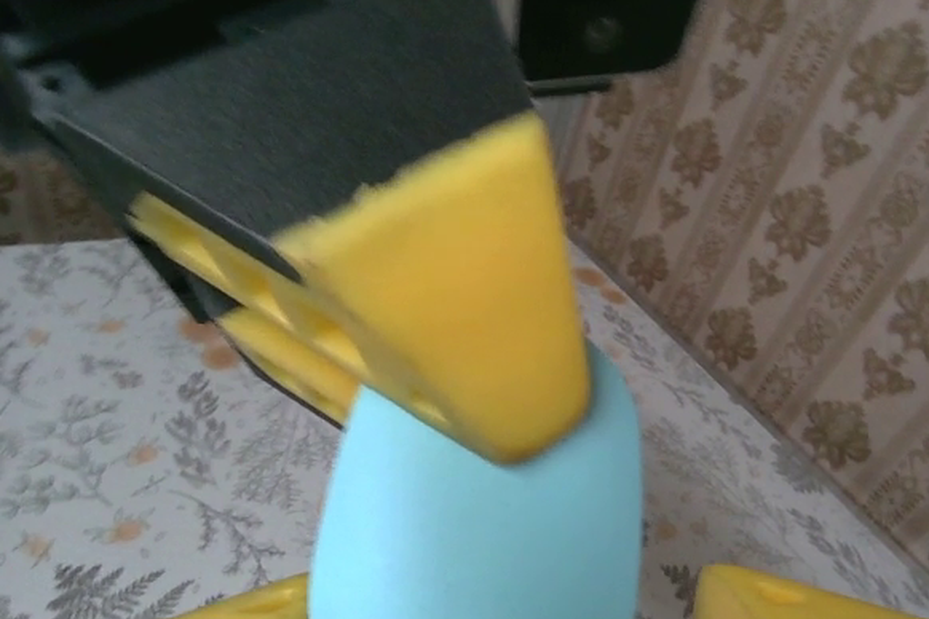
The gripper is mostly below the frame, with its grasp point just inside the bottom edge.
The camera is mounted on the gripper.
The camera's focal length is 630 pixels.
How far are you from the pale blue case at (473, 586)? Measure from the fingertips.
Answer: 0.023 meters
